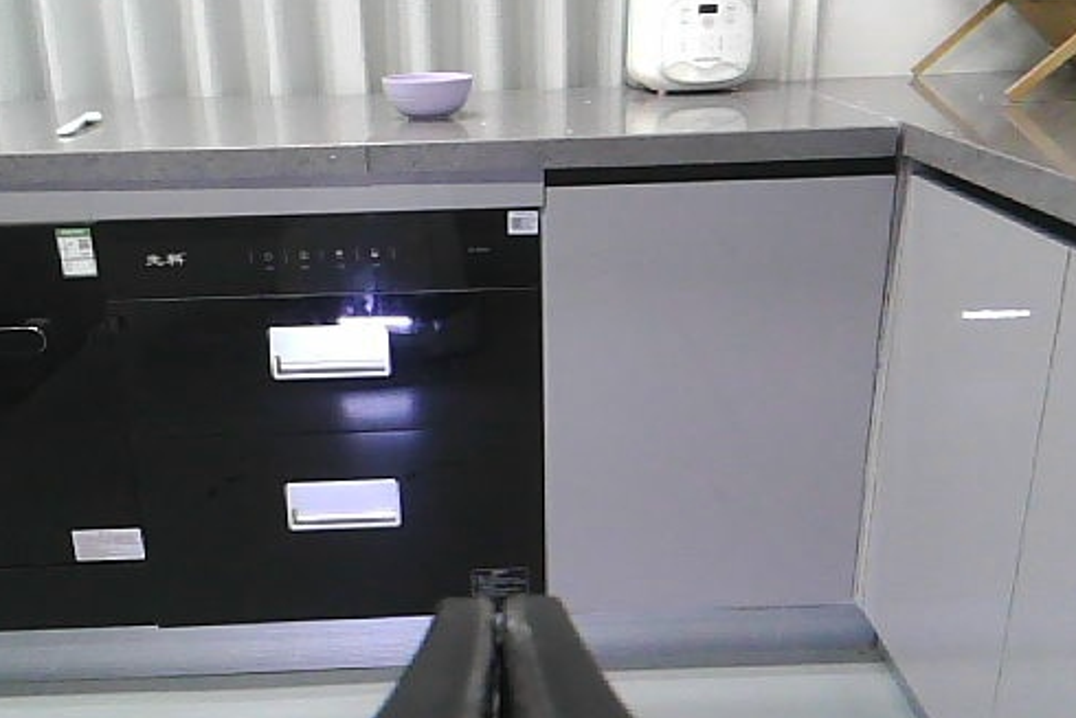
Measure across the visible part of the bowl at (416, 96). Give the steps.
Actual size ≈ 12.0 cm
Edges: (387, 96), (468, 96)
Size in the image = 468 − 387 = 81 px
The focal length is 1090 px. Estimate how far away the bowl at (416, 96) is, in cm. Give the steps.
Distance = focal length × actual size / size in the image = 1090 × 12.0 / 81 = 161.5 cm
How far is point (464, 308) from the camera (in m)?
1.46
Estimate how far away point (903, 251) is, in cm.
142.0
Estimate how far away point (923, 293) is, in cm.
135.7
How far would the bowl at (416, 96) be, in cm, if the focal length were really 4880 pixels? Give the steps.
Distance = focal length × actual size / size in the image = 4880 × 12.0 / 81 = 723.0 cm
